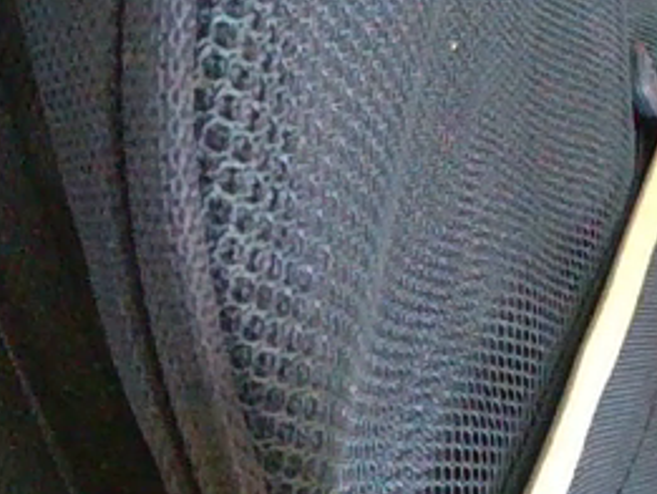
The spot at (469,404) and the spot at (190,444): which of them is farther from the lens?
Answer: Ranking the spot at (469,404) and the spot at (190,444) by depth, the farther comes out as the spot at (469,404).
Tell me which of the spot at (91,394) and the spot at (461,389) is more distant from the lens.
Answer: Of the pair the spot at (91,394) and the spot at (461,389), the one farther out is the spot at (461,389).
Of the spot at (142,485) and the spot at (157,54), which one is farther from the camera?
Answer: Measured from the camera, the farther of the spot at (157,54) and the spot at (142,485) is the spot at (142,485).
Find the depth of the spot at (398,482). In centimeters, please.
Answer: The depth of the spot at (398,482) is 10.5 cm.
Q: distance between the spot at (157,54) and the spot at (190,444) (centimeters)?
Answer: The Euclidean distance from the spot at (157,54) to the spot at (190,444) measures 2.9 cm.
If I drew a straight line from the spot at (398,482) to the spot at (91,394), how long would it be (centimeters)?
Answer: Measured point to point, the spot at (398,482) and the spot at (91,394) are 3.4 cm apart.
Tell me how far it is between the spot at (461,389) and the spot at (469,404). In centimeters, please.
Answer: The vector from the spot at (461,389) to the spot at (469,404) has a length of 0.2 cm.
